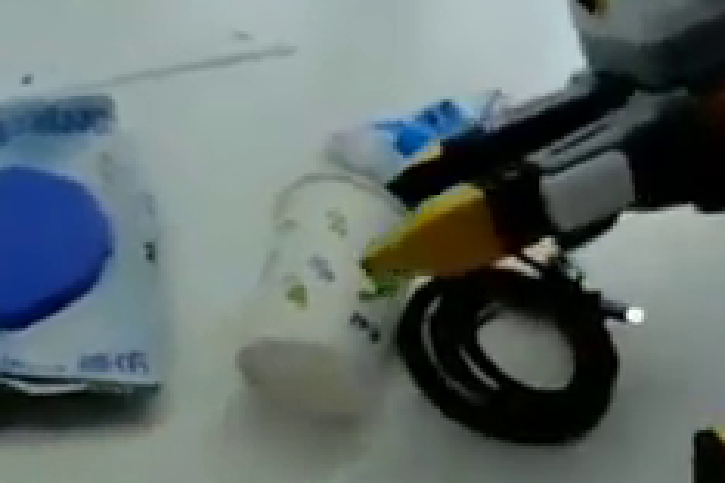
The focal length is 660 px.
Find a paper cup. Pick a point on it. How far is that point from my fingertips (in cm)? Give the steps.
Where the fingertips would meet: pixel (294, 420), depth ≈ 12.4 cm
Paper cup: pixel (314, 354), depth ≈ 22.6 cm
Forward = object depth − fingertip depth = 22.6 − 12.4 = 10.2 cm
Right of the fingertips ≈ 0.5 cm
Down from the fingertips ≈ 1.6 cm
Straight-line distance = √(forward² + right² + down²) = √(10.2² + 0.5² + 1.6²) = 10.3 cm
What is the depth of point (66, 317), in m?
0.27
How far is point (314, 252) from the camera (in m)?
0.25
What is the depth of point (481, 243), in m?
0.23
